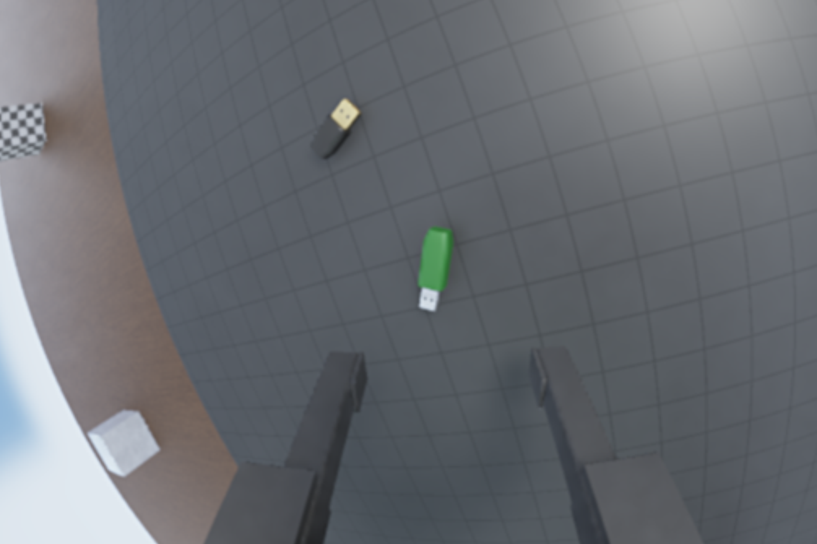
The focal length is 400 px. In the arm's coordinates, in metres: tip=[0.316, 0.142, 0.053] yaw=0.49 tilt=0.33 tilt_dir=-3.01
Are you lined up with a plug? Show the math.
Plug: at (434, 265)
Where the gripper would land: (478, 315)
Error right in the picture: about -0.019 m
Error up in the picture: about 0.030 m
Picture right, in the arm's axes = (cos(yaw), sin(yaw)) = (cos(0.49), sin(0.49)) = (0.882, 0.471)
Picture up, in the arm's axes = (-sin(yaw), cos(yaw)) = (-0.471, 0.882)
Move = error right * picture right + error up * picture up = -0.019 * (0.882, 0.471) + 0.030 * (-0.471, 0.882) = (-0.031, 0.018) m
Goal = tip + move = (0.316, 0.142) + (-0.031, 0.018) = (0.285, 0.160) m
Length of the move = sqrt((-0.031)^2 + 0.018^2) = 0.036 m
Lined up (within 0.02 m)? 0.036 >= 0.02, so no
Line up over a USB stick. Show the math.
USB stick: at (335, 130)
Where the gripper would land: (478, 315)
Error right in the picture: about -0.073 m
Error up in the picture: about 0.100 m
Picture right, in the arm's axes = (cos(yaw), sin(yaw)) = (cos(0.49), sin(0.49)) = (0.882, 0.471)
Picture up, in the arm's axes = (-sin(yaw), cos(yaw)) = (-0.471, 0.882)
Move = error right * picture right + error up * picture up = -0.073 * (0.882, 0.471) + 0.100 * (-0.471, 0.882) = (-0.111, 0.054) m
Goal = tip + move = (0.316, 0.142) + (-0.111, 0.054) = (0.205, 0.196) m
Length of the move = sqrt((-0.111)^2 + 0.054^2) = 0.123 m
Already lined up (within 0.02 m)? 0.123 >= 0.02, so no
